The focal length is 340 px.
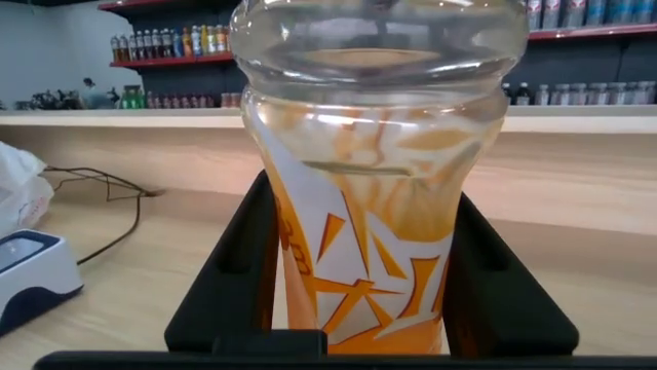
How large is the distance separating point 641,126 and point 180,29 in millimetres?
2324

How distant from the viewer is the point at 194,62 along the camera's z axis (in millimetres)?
2090

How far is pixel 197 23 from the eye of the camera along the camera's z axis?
2070 mm

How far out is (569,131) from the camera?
372mm

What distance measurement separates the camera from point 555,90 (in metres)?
1.58

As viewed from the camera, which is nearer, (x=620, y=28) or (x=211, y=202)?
(x=211, y=202)

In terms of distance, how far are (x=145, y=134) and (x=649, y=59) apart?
6.406 feet

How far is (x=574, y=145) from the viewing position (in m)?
0.44

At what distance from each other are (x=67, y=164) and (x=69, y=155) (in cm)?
3.5

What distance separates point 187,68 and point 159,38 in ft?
0.79

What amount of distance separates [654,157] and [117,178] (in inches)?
37.73

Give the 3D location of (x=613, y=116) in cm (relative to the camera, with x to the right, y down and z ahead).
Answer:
(30.8, -7.5, 35.6)

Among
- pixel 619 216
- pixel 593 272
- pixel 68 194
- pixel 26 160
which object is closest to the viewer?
pixel 593 272

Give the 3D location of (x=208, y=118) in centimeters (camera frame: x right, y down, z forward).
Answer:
(-19.1, -11.2, 55.5)

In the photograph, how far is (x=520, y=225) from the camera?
493 millimetres

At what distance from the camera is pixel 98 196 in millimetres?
722

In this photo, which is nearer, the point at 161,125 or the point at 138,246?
the point at 138,246

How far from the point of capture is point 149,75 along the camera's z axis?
237.7 centimetres

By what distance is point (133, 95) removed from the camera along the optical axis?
2289 mm

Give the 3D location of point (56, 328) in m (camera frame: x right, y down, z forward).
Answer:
(-0.271, 0.143, 0.342)

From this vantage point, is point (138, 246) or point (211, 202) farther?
point (211, 202)

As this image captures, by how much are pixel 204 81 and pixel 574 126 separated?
2276 millimetres

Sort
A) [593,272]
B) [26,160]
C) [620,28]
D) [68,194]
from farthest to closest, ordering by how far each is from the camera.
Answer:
[620,28] > [68,194] > [26,160] > [593,272]
